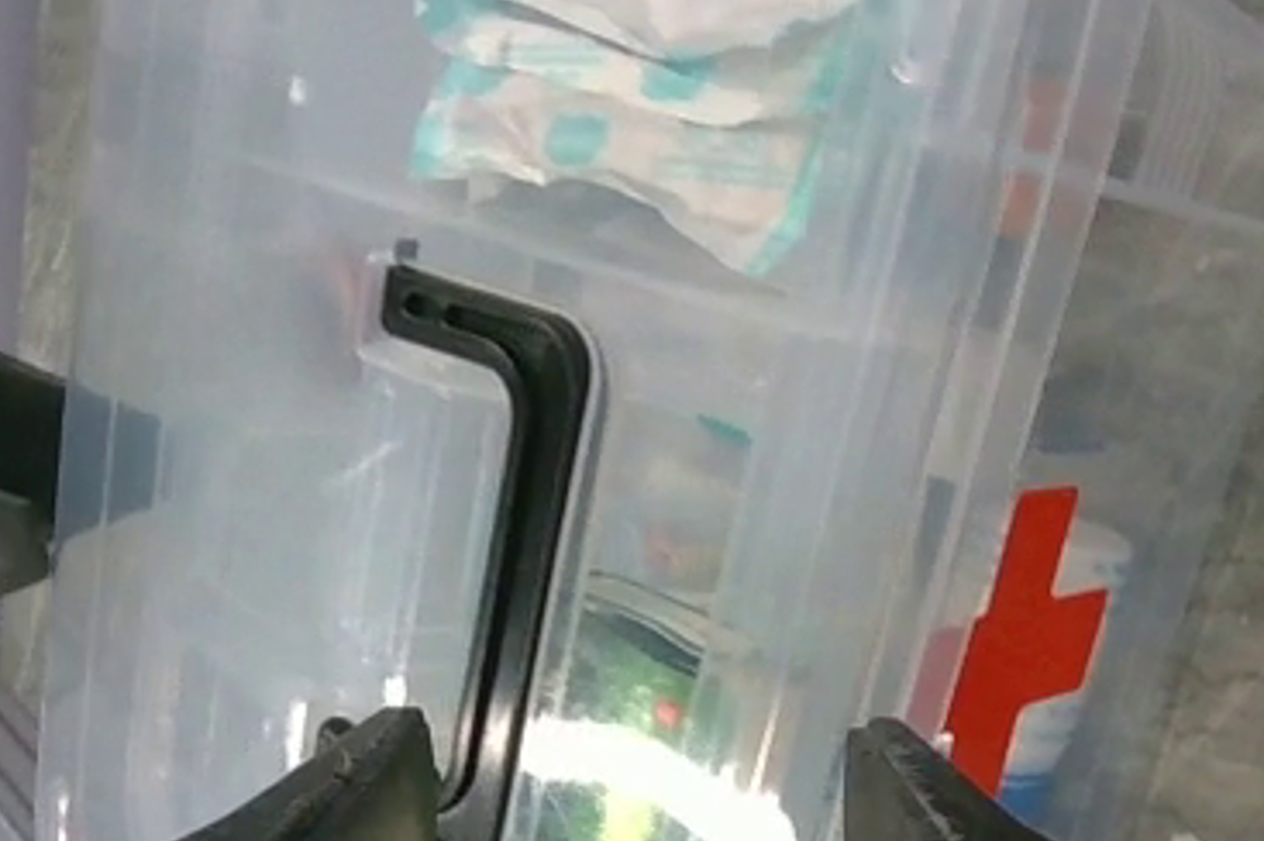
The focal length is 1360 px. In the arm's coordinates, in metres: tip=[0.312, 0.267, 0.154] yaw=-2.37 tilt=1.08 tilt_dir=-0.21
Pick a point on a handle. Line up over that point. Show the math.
Handle: pixel (532, 346)
Going straight down, the gripper lands at: (774, 705)
Offset right in the picture ≈ -0.032 m
Offset up in the picture ≈ 0.044 m
Picture right, in the arm's axes = (cos(yaw), sin(yaw)) = (cos(-2.37), sin(-2.37)) = (-0.717, -0.697)
Picture up, in the arm's axes = (-sin(yaw), cos(yaw)) = (0.697, -0.717)
Move = offset right * picture right + offset up * picture up = -0.032 * (-0.717, -0.697) + 0.044 * (0.697, -0.717) = (0.054, -0.009) m
Goal = tip + move = (0.312, 0.267) + (0.054, -0.009) = (0.366, 0.258) m
Distance to move = sqrt(0.054^2 + (-0.009)^2) = 0.055 m
Lined up to begin with (within 0.02 m)? 0.055 >= 0.02, so no
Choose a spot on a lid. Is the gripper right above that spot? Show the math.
Lid: pixel (552, 139)
Going straight down, the gripper lands at: (774, 705)
Offset right in the picture ≈ -0.047 m
Offset up in the picture ≈ 0.076 m
Picture right, in the arm's axes = (cos(yaw), sin(yaw)) = (cos(-2.37), sin(-2.37)) = (-0.717, -0.697)
Picture up, in the arm's axes = (-sin(yaw), cos(yaw)) = (0.697, -0.717)
Move = offset right * picture right + offset up * picture up = -0.047 * (-0.717, -0.697) + 0.076 * (0.697, -0.717) = (0.087, -0.022) m
Goal = tip + move = (0.312, 0.267) + (0.087, -0.022) = (0.399, 0.245) m
Distance to move = sqrt(0.087^2 + (-0.022)^2) = 0.090 m
Lined up (within 0.02 m)? 0.090 >= 0.02, so no
